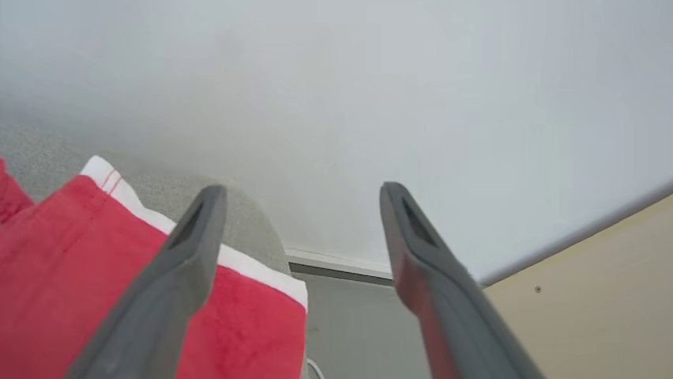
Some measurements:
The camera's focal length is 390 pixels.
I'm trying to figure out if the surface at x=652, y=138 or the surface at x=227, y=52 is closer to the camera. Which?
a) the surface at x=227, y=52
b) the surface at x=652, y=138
a) the surface at x=227, y=52
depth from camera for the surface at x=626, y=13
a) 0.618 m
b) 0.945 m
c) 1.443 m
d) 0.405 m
d) 0.405 m
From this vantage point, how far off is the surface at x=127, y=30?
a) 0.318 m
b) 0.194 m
a) 0.318 m
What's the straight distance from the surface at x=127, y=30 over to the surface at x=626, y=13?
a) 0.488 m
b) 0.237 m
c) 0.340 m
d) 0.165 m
a) 0.488 m
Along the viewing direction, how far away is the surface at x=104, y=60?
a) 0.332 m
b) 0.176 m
a) 0.332 m
